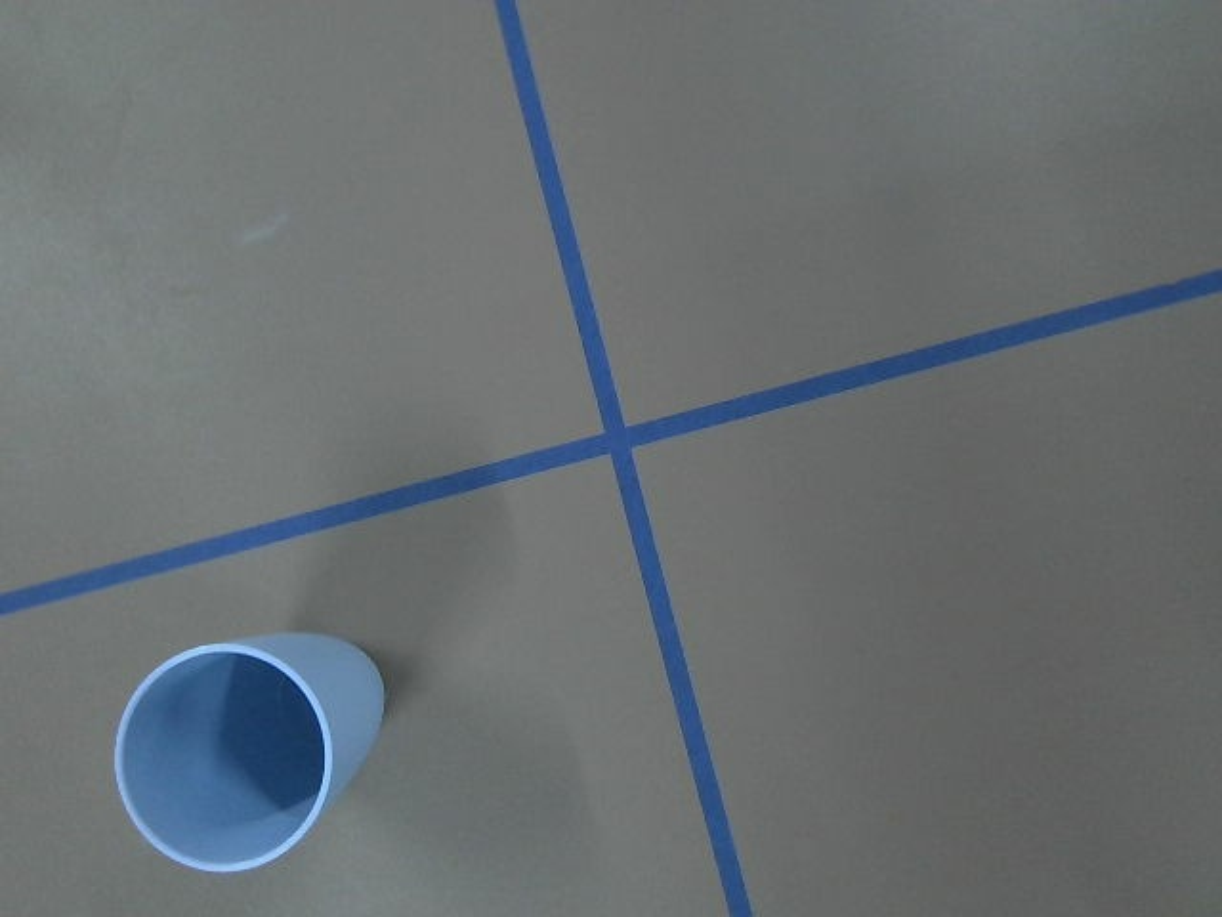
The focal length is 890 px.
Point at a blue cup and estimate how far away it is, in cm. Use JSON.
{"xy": [291, 744], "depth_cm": 41.0}
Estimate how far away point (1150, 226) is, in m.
0.412
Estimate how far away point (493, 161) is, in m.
0.428
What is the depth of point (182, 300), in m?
0.432
